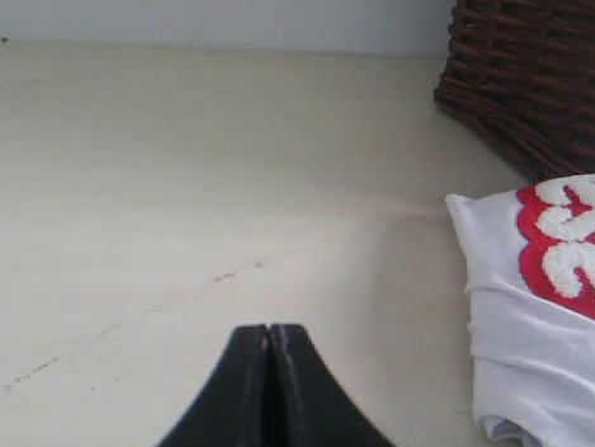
depth at the point at (169, 130) ... 51.9 cm
the point at (359, 145) distance to camera ... 52.5 cm
the point at (163, 352) compared to the point at (287, 18), nearer ... The point at (163, 352)
depth of the point at (51, 324) ... 34.3 cm
sensor-to-point at (567, 307) distance ... 31.3 cm
